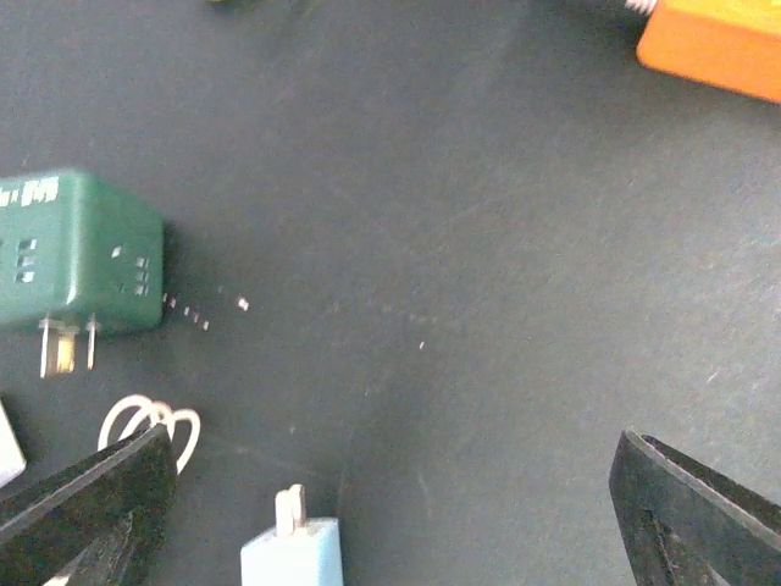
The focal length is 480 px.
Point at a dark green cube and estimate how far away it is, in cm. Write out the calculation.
Position in the image: (79, 250)
Edge pixels: (82, 171), (82, 327)
Size in the image = 327 − 171 = 156 px
Physical size ≈ 6.2 cm
Distance from the camera = focal length × physical size / size in the image = 480 × 6.2 / 156 = 19.1 cm
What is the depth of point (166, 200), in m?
0.24
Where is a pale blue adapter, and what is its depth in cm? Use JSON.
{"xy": [294, 557], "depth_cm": 15.6}
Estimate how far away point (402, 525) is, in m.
0.19
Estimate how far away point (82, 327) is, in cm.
19.8
